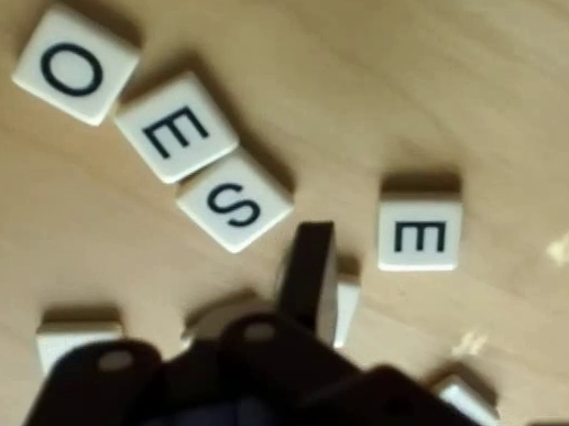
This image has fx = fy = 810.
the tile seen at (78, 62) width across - 1.9 centimeters
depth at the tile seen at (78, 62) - 15.4 centimeters
